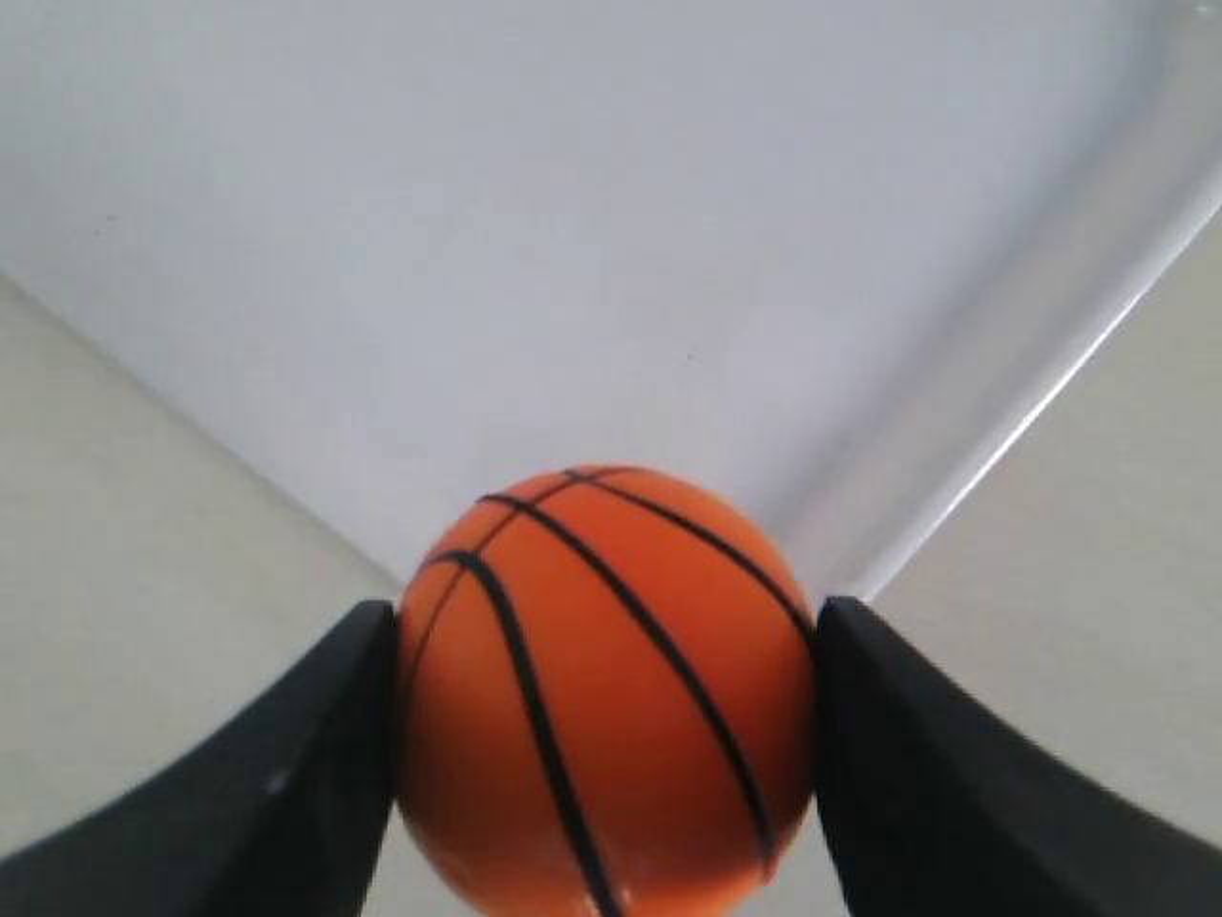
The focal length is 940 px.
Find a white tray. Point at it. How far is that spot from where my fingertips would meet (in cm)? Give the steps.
Where the fingertips would meet: pixel (604, 670), depth ≈ 12.0 cm
White tray: pixel (778, 253), depth ≈ 18.8 cm
Ahead = object depth - fingertip depth = 18.8 - 12.0 = 6.8 cm
Right of the fingertips ≈ 3.4 cm
Down from the fingertips ≈ -6.5 cm
Straight-line distance = sqrt(ahead^2 + right^2 + down^2) = sqrt(6.8^2 + 3.4^2 + (-6.5)^2) = 10.0 cm
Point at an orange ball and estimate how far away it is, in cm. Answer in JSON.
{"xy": [608, 669], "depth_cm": 9.7}
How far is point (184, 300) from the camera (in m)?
0.201
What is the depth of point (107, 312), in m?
0.204
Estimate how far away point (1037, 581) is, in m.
0.189
